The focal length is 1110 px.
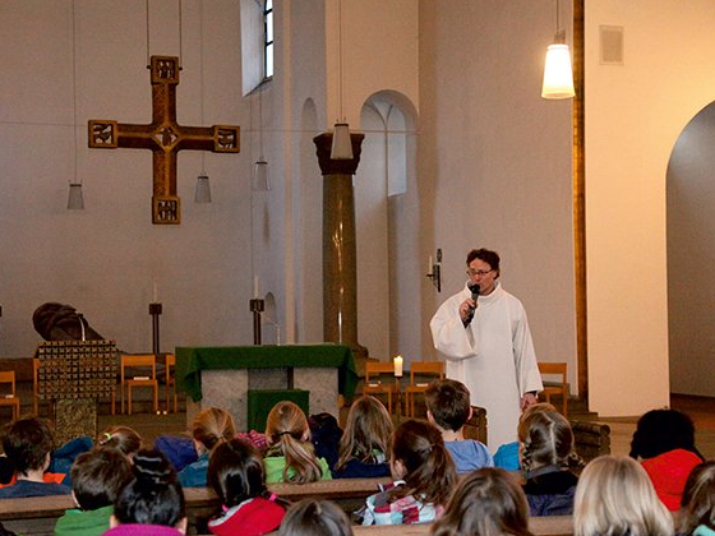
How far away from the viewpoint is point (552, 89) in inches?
320

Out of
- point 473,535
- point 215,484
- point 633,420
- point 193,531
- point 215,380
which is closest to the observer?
point 473,535

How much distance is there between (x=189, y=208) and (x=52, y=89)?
294 centimetres

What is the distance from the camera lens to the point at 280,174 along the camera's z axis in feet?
57.1

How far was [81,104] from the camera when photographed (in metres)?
18.1

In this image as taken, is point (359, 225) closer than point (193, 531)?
No

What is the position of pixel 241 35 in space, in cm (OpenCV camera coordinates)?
(-200, -403, 1913)

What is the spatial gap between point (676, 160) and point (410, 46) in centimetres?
407

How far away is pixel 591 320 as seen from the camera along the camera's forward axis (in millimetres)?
12310

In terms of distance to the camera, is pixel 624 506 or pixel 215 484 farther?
pixel 215 484

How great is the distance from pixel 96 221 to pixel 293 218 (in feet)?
11.5

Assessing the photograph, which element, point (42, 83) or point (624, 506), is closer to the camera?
point (624, 506)

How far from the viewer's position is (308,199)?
16.8 metres

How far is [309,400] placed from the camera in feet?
31.6

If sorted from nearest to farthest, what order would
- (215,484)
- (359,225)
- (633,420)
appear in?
(215,484) < (633,420) < (359,225)

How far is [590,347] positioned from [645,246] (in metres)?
1.31

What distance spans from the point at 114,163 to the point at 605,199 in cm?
906

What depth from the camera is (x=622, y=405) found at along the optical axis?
1240 centimetres

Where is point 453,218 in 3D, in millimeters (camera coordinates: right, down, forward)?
(1306, -666, 15076)

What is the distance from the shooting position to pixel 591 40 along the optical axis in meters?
12.3

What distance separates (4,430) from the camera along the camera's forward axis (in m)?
4.83

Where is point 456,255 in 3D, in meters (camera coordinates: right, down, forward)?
(1.34, -0.16, 15.03)

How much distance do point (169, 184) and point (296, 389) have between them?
8.93ft
